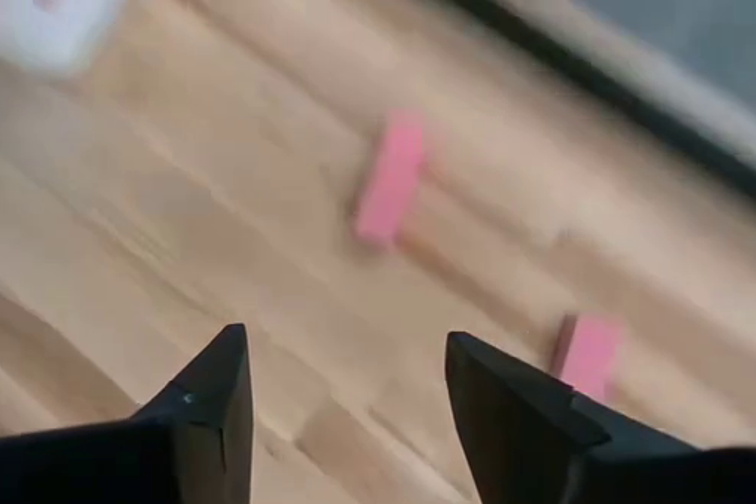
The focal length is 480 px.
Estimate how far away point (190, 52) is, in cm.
33.0
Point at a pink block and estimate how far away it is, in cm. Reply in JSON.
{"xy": [400, 156], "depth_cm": 29.6}
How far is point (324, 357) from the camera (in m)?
0.30
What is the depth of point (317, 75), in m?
0.32
